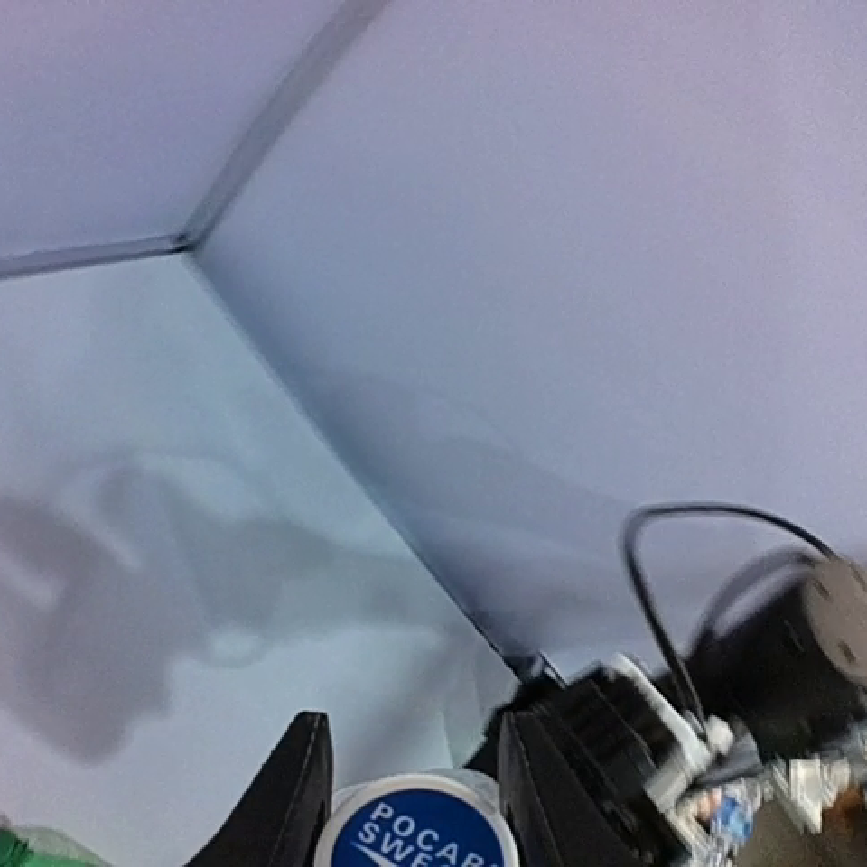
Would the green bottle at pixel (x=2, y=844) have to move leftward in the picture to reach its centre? No
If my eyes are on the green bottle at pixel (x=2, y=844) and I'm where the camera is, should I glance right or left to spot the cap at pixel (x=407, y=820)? Right
